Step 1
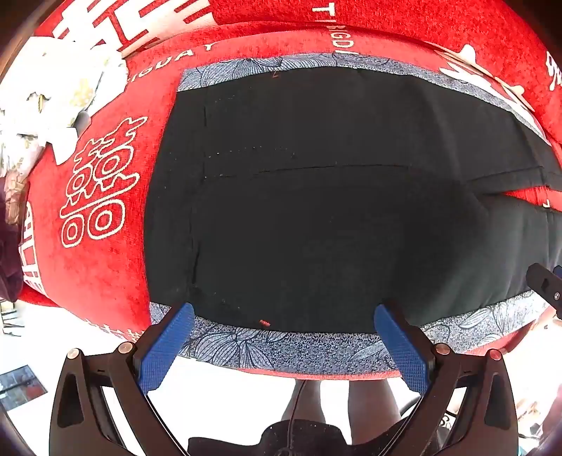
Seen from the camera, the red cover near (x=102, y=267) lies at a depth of 18.6 centimeters.
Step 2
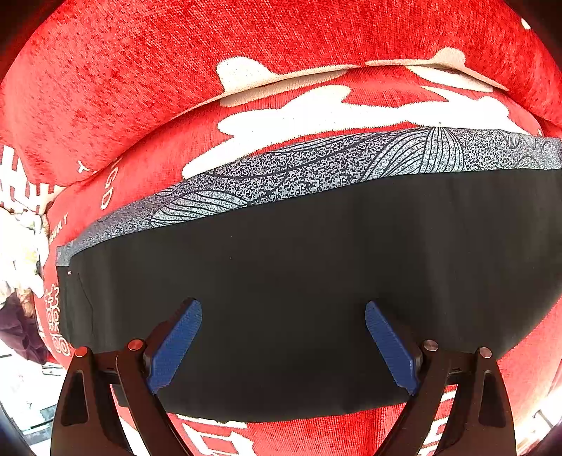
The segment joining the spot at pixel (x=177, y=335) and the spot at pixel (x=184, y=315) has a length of 1.4 centimeters.
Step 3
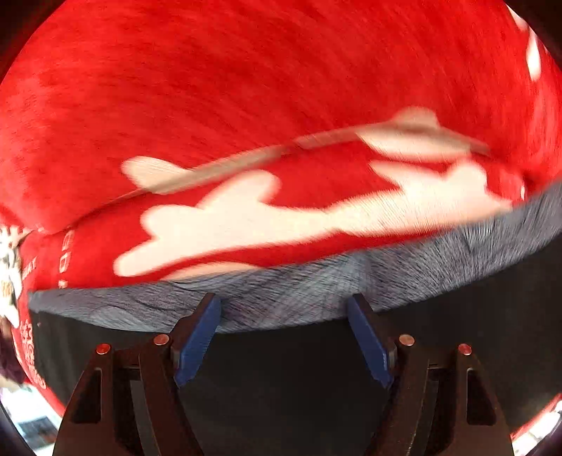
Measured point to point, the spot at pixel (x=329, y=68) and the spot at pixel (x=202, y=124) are 7.3 centimeters apart.
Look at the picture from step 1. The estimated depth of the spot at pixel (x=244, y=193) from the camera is 16.8 centimeters.
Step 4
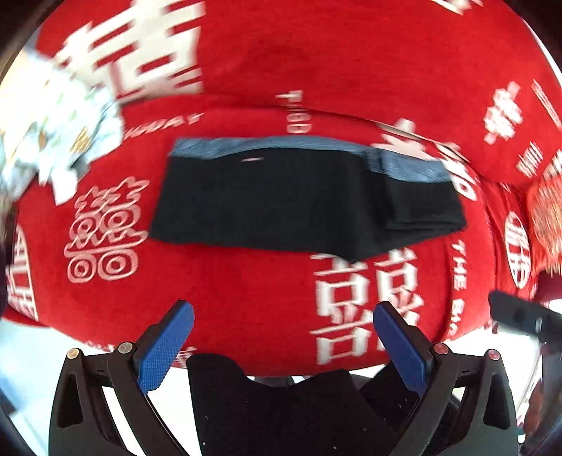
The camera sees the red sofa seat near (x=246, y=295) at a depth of 30.7 centimeters.
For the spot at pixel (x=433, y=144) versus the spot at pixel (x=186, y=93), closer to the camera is the spot at pixel (x=186, y=93).
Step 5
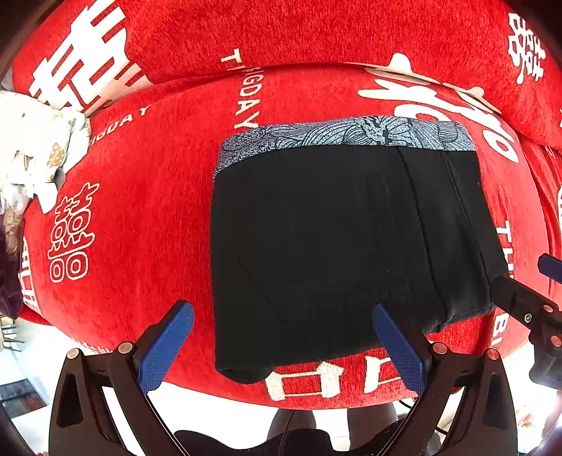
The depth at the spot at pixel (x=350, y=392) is 18.7 centimeters.
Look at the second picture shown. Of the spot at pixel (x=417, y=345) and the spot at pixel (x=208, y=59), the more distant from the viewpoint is the spot at pixel (x=208, y=59).
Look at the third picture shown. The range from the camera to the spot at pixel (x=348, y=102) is 9.5 centimeters.
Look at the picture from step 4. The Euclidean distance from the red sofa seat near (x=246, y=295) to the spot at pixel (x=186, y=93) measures 41.7 centimeters.
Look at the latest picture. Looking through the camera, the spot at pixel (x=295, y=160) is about 15.3 centimeters away.
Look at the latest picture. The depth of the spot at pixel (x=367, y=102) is 23.7 centimeters.
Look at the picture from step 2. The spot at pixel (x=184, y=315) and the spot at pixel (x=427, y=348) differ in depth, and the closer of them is the spot at pixel (x=427, y=348).
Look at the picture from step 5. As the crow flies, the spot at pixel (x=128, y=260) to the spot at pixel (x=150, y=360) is 23.2 centimeters.
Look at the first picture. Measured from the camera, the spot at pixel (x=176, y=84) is 19.5 centimeters away.
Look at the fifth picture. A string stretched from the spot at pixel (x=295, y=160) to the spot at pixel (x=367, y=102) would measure 18.7 centimeters.
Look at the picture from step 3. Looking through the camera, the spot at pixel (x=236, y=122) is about 10.5 centimeters away.
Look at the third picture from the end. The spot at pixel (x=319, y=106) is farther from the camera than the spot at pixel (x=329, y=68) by 2.4 centimeters.
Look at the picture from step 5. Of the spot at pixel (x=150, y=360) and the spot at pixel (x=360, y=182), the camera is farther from the spot at pixel (x=360, y=182).
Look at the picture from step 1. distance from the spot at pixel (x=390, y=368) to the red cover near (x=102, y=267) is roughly 32.0 centimeters
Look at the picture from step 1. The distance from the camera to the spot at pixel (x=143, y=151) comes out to 18.9 centimeters.
